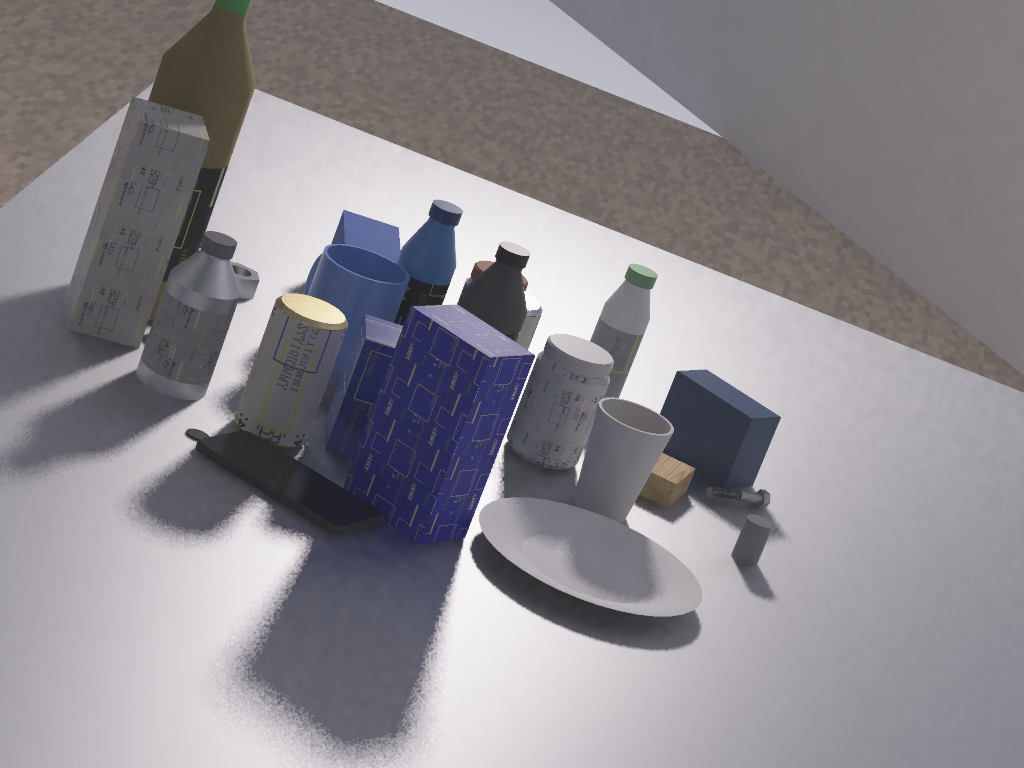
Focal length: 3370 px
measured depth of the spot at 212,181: 3.06 m
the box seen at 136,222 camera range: 2.97 m
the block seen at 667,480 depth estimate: 3.12 m
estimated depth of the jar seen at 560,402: 3.08 m
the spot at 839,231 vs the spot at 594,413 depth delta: 4.07 m
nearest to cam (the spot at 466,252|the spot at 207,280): the spot at 207,280
